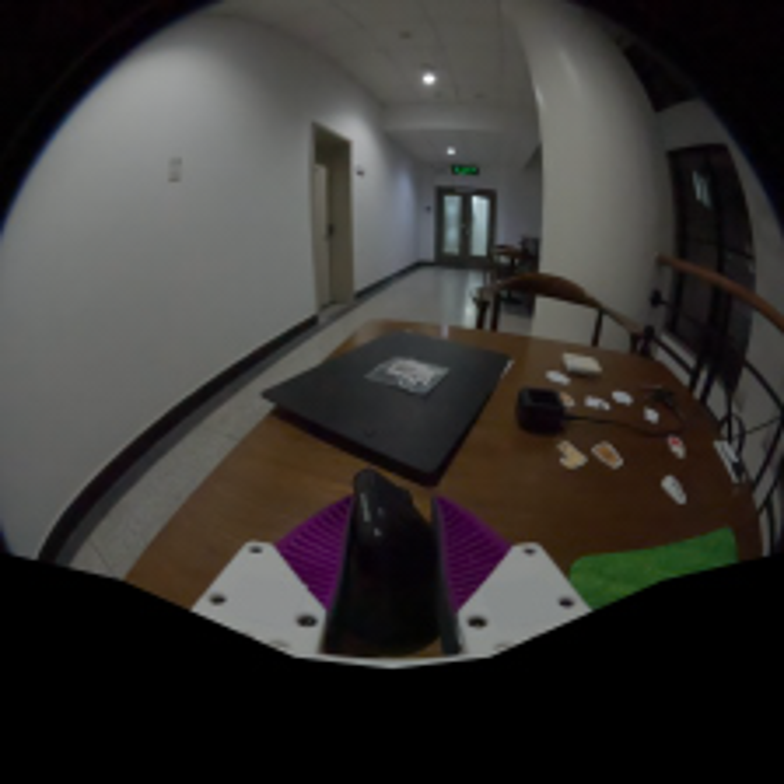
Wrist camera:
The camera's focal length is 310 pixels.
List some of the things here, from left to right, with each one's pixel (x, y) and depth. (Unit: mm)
1. black laptop: [407, 404]; 347 mm
2. glass double door: [467, 218]; 5711 mm
3. wooden chair: [488, 299]; 883 mm
4. black power adapter: [537, 411]; 307 mm
5. small sticker: [572, 456]; 274 mm
6. white square object: [579, 365]; 433 mm
7. small sticker: [607, 453]; 272 mm

